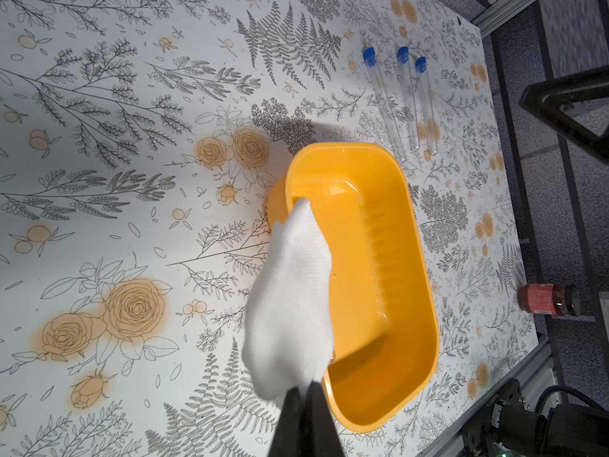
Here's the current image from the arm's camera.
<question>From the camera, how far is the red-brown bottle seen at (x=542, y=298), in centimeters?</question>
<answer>Approx. 54.1 centimeters</answer>
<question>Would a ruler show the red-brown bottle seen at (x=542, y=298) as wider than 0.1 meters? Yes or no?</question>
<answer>No</answer>
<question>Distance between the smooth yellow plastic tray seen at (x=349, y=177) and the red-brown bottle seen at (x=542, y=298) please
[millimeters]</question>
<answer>Approx. 502 millimeters</answer>
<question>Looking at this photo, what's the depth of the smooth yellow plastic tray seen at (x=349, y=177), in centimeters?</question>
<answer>Approx. 33.8 centimeters</answer>
